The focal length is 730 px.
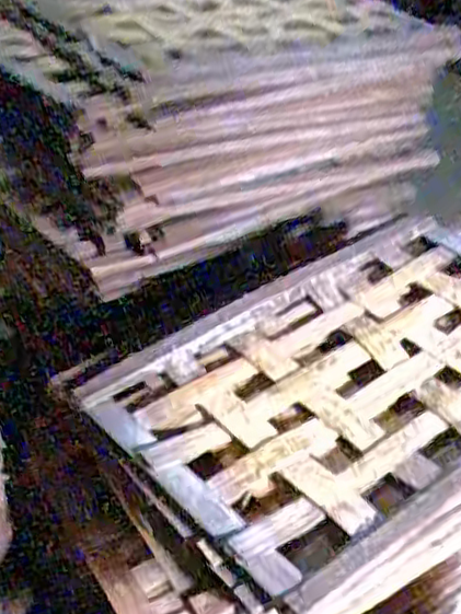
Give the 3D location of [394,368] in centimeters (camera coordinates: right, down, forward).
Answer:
(17.5, 6.6, 77.4)

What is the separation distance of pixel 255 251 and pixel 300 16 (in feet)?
1.211

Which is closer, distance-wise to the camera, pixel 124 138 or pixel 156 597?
pixel 156 597

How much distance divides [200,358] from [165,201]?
0.248 m

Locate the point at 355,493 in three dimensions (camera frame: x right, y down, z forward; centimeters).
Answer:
(11.1, 16.5, 63.7)

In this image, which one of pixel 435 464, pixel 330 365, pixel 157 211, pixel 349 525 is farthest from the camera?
pixel 157 211

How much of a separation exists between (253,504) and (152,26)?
0.676m

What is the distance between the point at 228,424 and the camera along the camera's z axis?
71.6 centimetres

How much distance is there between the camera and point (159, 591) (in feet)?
2.347

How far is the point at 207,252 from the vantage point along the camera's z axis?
1.047 m

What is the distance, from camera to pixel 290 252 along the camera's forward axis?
3.731ft

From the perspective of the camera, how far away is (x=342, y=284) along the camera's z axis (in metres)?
0.885

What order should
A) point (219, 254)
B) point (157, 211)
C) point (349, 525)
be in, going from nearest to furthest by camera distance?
point (349, 525) → point (157, 211) → point (219, 254)

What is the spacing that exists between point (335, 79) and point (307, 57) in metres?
0.069

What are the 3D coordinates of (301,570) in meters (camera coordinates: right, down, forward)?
(0.058, 0.213, 0.575)

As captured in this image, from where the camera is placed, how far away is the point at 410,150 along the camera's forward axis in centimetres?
120.2

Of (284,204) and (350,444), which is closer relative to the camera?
(350,444)

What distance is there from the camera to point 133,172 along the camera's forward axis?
0.894 metres

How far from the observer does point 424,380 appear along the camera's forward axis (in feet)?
2.491

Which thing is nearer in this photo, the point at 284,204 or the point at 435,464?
the point at 435,464

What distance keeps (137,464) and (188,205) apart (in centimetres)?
40.2

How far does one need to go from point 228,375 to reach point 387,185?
0.580 meters

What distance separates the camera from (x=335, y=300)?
880 mm
